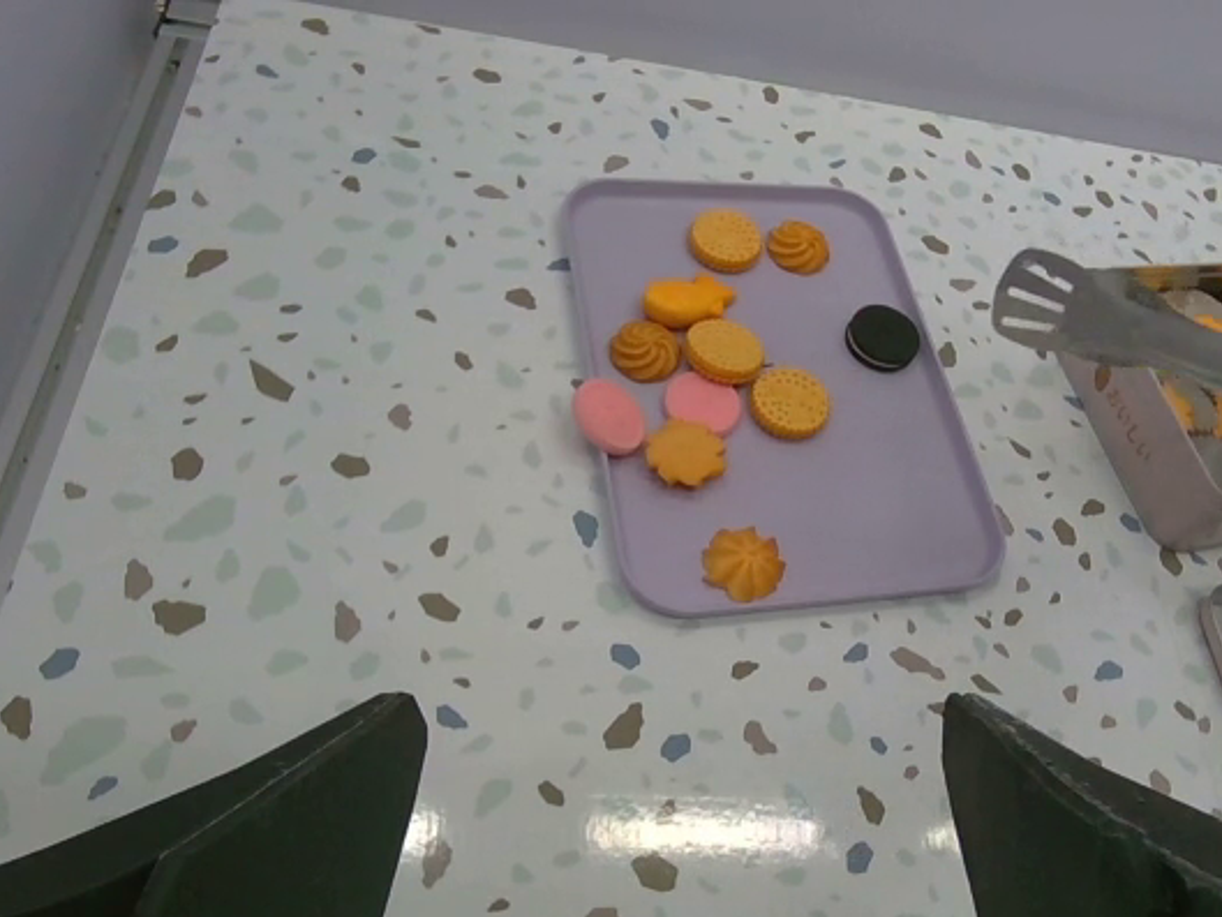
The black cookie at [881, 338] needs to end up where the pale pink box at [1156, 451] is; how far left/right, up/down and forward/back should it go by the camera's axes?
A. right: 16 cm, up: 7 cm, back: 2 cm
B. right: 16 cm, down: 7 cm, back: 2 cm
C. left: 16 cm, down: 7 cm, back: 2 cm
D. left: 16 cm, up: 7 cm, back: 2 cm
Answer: B.
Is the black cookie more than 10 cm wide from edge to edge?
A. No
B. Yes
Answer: A.
